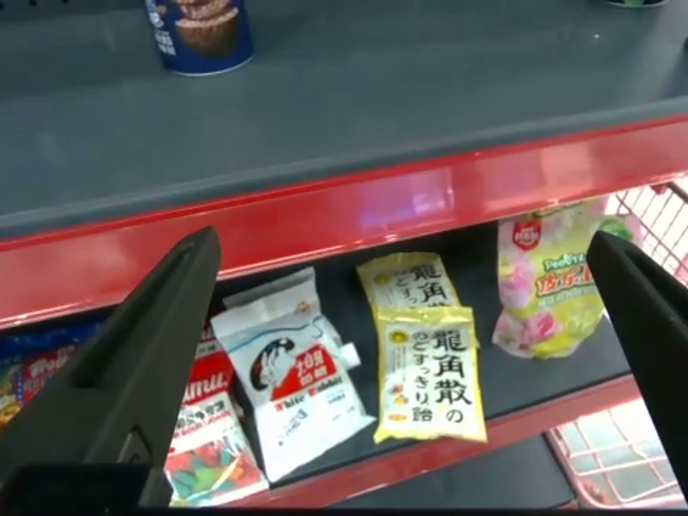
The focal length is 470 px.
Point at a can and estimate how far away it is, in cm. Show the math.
Pixel: (202, 33)
Edges: (155, 37), (250, 37)
Apparent size = 250 - 155 = 95 px
True size ≈ 6.2 cm
Depth = focal length · true size / apparent size = 470 · 6.2 / 95 = 30.7 cm
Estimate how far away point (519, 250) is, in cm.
55.0
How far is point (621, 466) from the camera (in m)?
0.891
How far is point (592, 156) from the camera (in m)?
0.275
